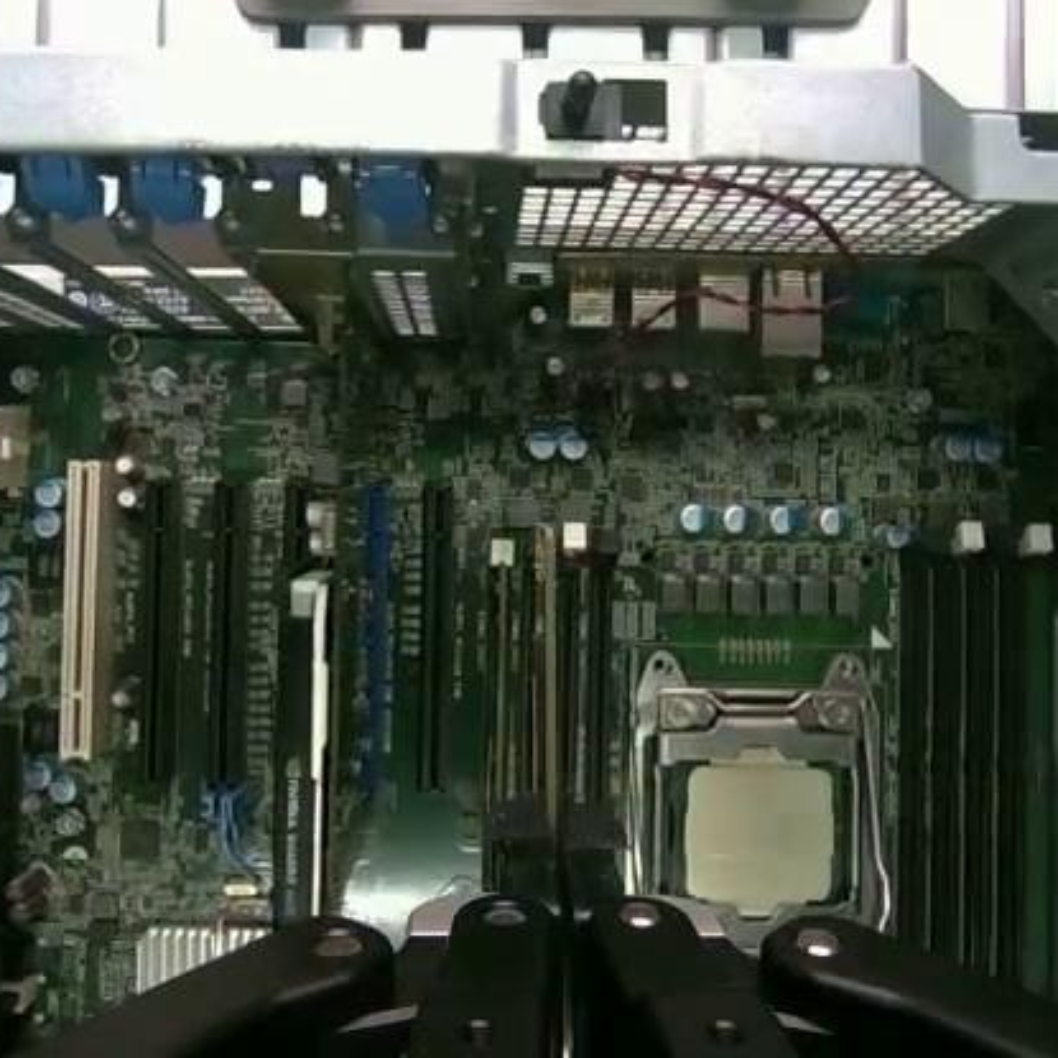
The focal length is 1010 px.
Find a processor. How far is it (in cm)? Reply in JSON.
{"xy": [760, 832], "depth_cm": 29.4}
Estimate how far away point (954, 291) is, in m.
0.284
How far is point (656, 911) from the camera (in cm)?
11.9
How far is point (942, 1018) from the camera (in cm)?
9.7
